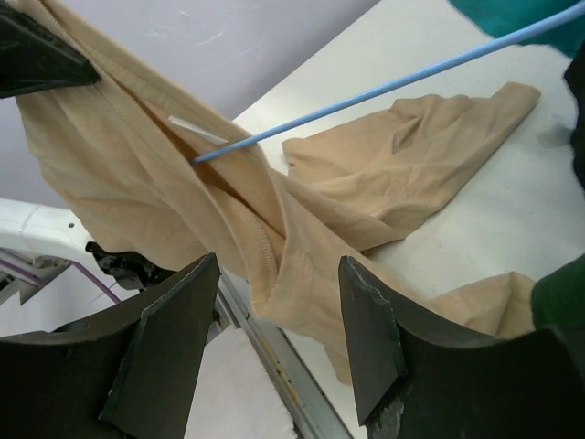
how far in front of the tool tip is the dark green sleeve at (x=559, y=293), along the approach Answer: Roughly 1.8 centimeters.
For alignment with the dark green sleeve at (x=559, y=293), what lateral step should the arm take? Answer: Just about 16.0 centimeters to the right.
